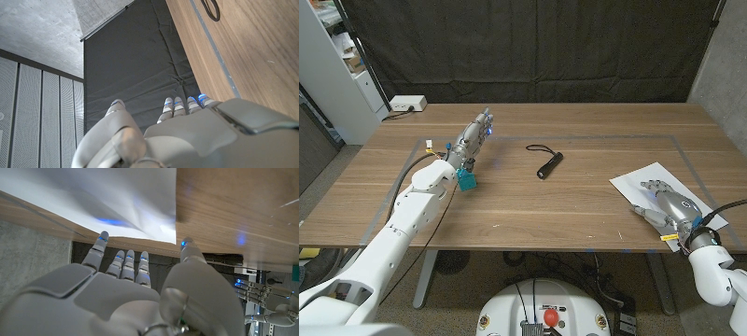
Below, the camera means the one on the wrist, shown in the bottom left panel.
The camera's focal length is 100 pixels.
Is the spot at pixel 97,176 further away from the camera than the spot at pixel 136,258?
Answer:
no
From where this photo was taken, how far away is the spot at pixel 110,179 in meters?
Answer:
0.088
Measure the spot at pixel 97,176 to the spot at pixel 47,251, straight line. Report lengths in meters.
Answer:
0.672
Give me the range from the camera to the spot at pixel 118,233. Report lengths in meters.
Answer:
0.280
Please report how much more distance separates the camera from the spot at pixel 47,251 than from the spot at pixel 49,215. Report lengths in meters.
Answer:
0.339
